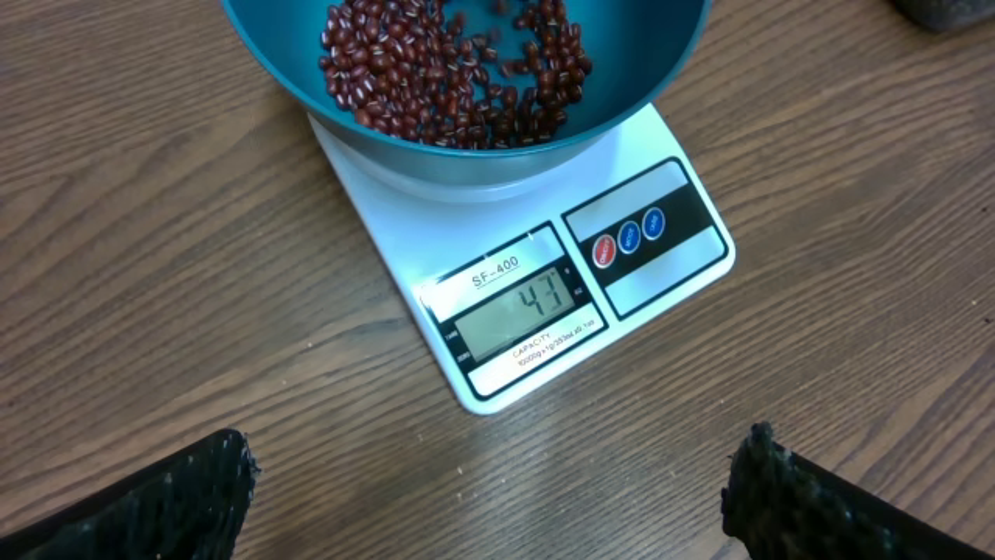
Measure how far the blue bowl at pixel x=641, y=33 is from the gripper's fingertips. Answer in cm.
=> 18.2 cm.
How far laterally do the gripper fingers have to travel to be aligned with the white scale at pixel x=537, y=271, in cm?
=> 1.8 cm right.
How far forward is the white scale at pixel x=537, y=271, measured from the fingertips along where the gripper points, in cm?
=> 13.5 cm.
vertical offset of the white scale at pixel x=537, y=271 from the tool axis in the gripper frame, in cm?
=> 2.4 cm down.
